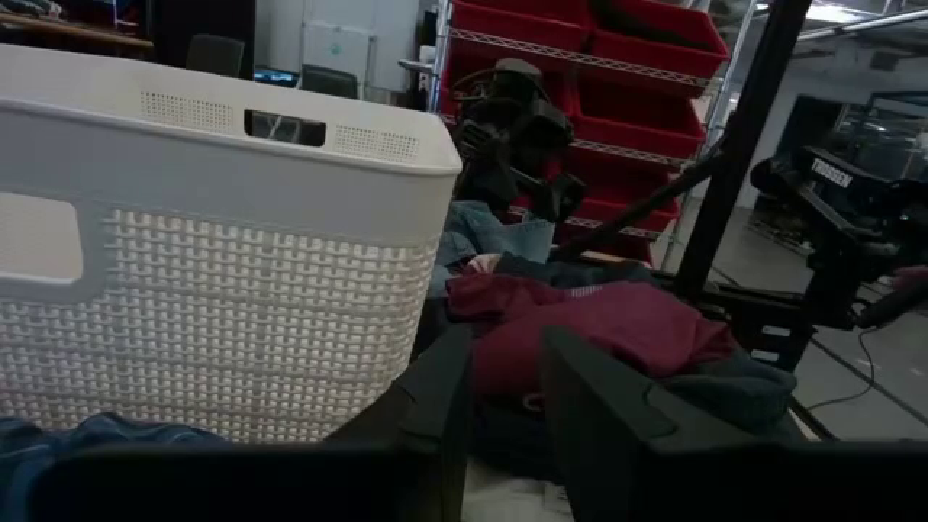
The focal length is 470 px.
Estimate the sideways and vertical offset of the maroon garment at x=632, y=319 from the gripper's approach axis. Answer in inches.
3.4 inches to the right, 2.7 inches down

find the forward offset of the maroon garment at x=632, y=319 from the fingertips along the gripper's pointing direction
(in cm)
15.5 centimetres

